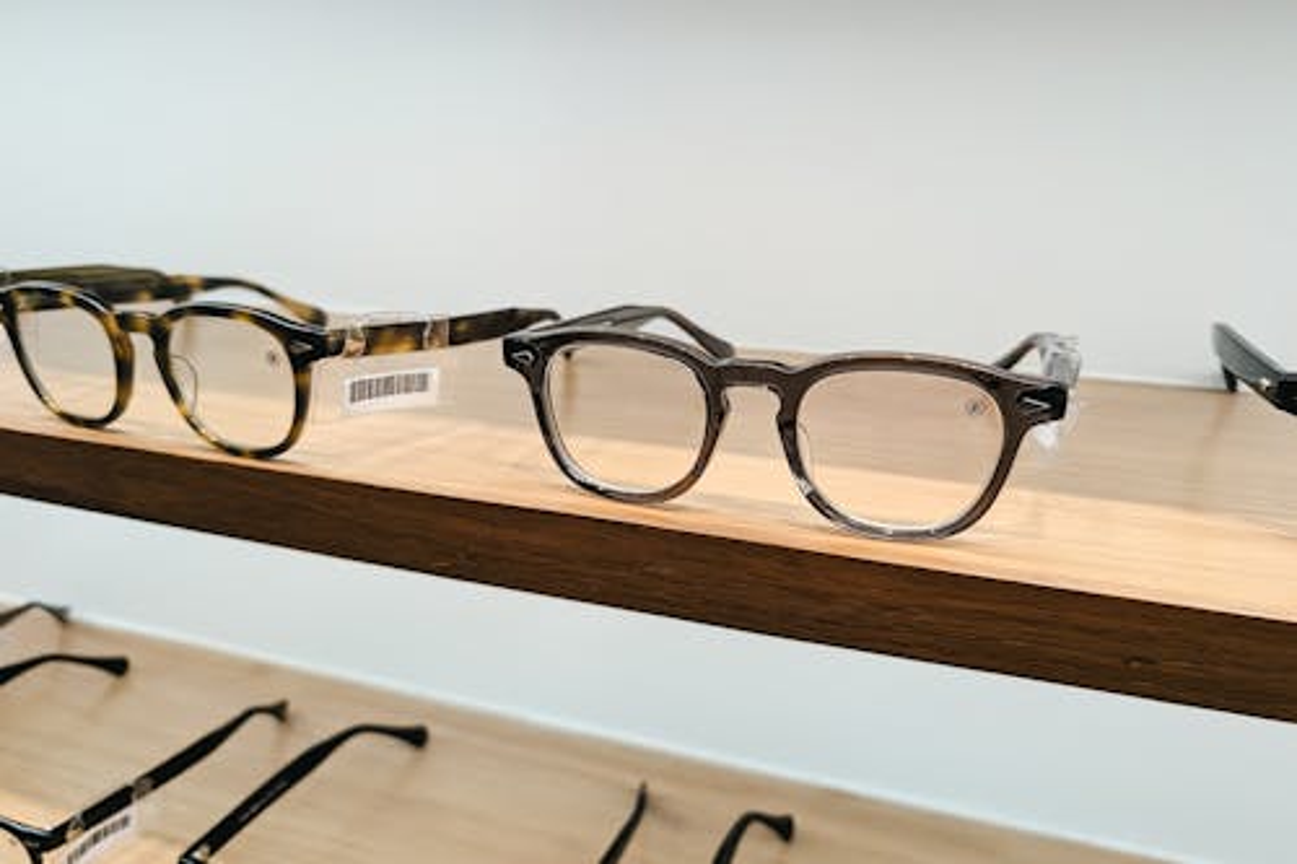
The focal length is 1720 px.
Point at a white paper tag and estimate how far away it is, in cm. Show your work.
Location: (392, 390)
Endpoints: (343, 398), (439, 382)
Apparent size = sqrt((439 - 343)^2 + (398 - 382)^2) = 97 px
Physical size ≈ 2.6 cm
Depth = focal length * physical size / apparent size = 1720 * 2.6 / 97 = 46.1 cm
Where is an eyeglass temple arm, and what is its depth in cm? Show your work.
Location: (162, 774)
Endpoints: (50, 841), (284, 701)
Apparent size = sqrt((284 - 50)^2 + (841 - 701)^2) = 273 px
Physical size ≈ 8.6 cm
Depth = focal length * physical size / apparent size = 1720 * 8.6 / 273 = 54.2 cm
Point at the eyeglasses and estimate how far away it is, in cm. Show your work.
Location: (821, 421)
Endpoints: (509, 364), (1059, 416)
Apparent size = sqrt((1059 - 509)^2 + (416 - 364)^2) = 552 px
Physical size ≈ 13.8 cm
Depth = focal length * physical size / apparent size = 1720 * 13.8 / 552 = 43.0 cm
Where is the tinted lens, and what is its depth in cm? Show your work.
Location: (901, 444)
Endpoints: (800, 434), (997, 455)
Apparent size = sqrt((997 - 800)^2 + (455 - 434)^2) = 198 px
Physical size ≈ 4.9 cm
Depth = focal length * physical size / apparent size = 1720 * 4.9 / 198 = 42.6 cm
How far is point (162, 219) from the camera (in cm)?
69.2
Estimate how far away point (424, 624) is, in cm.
70.0
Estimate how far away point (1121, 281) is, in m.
0.549
